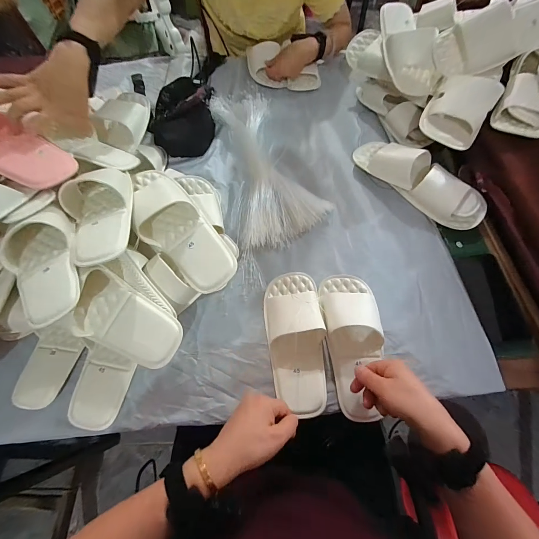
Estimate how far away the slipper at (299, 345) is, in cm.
46.3
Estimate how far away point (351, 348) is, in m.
0.443
